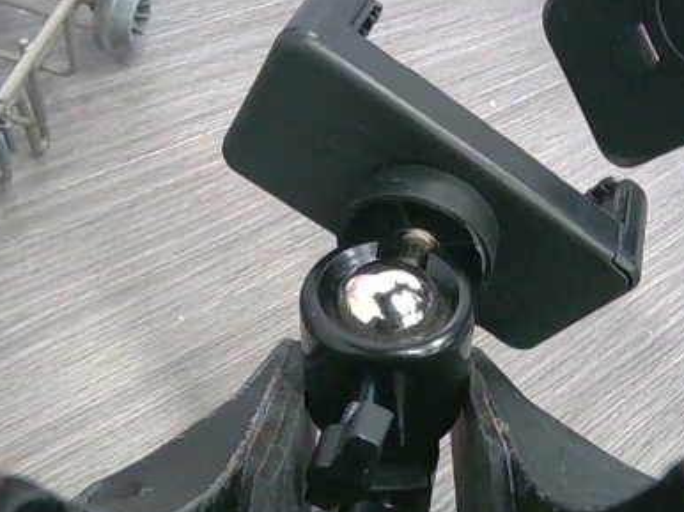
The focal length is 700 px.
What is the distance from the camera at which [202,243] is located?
31.1cm

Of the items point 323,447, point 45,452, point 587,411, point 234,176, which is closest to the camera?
point 323,447

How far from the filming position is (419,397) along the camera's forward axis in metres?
0.10

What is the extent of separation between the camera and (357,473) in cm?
9.7

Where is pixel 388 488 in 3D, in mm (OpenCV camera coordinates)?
(8, 37, 109)

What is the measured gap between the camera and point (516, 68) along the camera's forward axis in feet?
1.37

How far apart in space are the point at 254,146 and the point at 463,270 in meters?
0.04

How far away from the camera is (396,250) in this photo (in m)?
0.10

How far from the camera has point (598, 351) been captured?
326 mm

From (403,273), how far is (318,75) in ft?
0.10

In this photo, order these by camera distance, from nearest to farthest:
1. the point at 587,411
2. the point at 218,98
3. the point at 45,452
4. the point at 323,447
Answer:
the point at 323,447, the point at 45,452, the point at 587,411, the point at 218,98

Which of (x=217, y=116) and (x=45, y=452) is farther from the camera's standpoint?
(x=217, y=116)

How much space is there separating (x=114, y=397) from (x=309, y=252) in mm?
104

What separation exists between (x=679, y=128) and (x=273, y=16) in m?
0.24

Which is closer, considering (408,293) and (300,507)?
(408,293)

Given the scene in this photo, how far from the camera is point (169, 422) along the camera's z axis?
0.882ft

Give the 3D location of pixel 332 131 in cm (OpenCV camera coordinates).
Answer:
(-0.1, -1.8, 10.5)

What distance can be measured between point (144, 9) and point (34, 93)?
0.264 ft

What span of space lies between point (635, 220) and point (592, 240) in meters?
0.01

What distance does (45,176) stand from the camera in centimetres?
31.2

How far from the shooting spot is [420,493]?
0.11 meters

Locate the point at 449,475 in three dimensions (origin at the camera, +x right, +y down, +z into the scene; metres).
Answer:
(0.044, 0.090, 0.279)

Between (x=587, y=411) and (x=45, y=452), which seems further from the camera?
(x=587, y=411)
